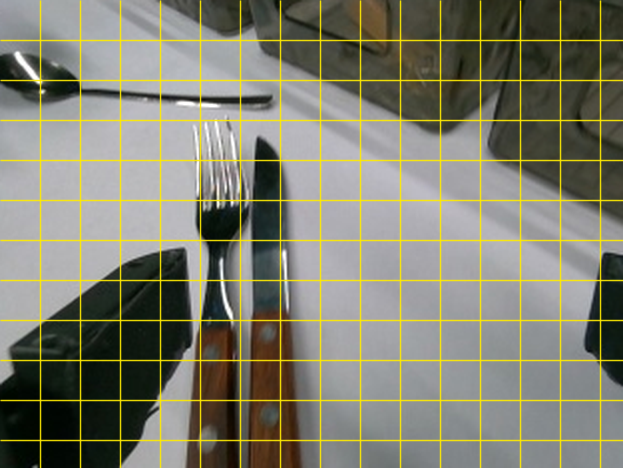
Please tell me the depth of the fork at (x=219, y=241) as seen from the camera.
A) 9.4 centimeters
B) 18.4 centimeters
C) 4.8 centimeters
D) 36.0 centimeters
B) 18.4 centimeters
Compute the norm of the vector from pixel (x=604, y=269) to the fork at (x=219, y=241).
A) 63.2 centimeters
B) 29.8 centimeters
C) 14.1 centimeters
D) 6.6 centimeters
C) 14.1 centimeters
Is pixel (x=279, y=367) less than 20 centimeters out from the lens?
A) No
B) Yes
B) Yes
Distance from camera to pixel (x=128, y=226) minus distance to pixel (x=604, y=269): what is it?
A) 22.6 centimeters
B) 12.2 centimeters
B) 12.2 centimeters
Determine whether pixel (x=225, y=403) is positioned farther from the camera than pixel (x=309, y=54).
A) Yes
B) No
B) No
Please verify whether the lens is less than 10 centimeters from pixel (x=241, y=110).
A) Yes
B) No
B) No
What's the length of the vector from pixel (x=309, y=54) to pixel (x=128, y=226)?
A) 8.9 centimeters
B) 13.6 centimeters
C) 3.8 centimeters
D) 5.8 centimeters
B) 13.6 centimeters
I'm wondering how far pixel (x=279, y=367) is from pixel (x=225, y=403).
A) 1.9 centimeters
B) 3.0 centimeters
A) 1.9 centimeters
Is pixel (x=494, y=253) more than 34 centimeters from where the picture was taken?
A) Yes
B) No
B) No
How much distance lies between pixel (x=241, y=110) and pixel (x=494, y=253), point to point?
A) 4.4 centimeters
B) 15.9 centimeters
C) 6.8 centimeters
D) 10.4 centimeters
B) 15.9 centimeters
